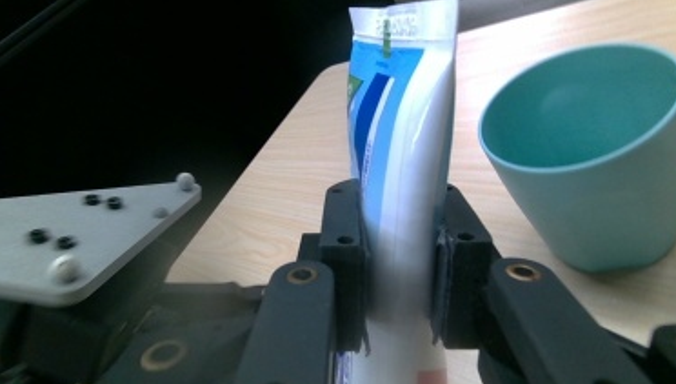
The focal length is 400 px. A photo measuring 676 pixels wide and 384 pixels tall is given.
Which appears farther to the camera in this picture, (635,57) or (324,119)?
(324,119)

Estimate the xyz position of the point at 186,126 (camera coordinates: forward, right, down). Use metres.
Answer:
(1.327, -0.502, -0.218)

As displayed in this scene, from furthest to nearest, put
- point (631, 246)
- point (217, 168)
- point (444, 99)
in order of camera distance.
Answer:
point (217, 168), point (631, 246), point (444, 99)

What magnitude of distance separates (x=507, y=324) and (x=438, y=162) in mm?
33

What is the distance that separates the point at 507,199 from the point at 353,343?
0.797ft

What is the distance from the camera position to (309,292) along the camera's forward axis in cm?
6.7

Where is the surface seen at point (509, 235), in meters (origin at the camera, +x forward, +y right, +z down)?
(0.271, 0.120, 0.030)

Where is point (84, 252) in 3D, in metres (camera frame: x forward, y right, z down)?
(0.109, -0.068, 0.016)

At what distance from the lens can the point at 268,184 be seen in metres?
0.542

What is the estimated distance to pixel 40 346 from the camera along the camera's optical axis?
0.360 ft

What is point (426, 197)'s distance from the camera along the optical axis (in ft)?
0.267

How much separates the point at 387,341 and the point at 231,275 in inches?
15.51

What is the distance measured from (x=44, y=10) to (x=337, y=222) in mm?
1345

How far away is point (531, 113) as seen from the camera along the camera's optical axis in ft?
0.747

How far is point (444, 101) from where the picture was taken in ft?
0.254

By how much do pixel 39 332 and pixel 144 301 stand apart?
1.24 inches

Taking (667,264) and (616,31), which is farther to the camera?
(616,31)

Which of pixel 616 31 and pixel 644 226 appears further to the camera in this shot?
pixel 616 31

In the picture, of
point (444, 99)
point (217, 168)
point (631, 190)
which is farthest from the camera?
point (217, 168)

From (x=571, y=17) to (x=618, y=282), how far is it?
1.002ft

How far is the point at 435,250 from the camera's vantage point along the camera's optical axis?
8.4 centimetres

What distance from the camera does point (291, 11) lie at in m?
1.542

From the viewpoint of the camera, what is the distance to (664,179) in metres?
0.166
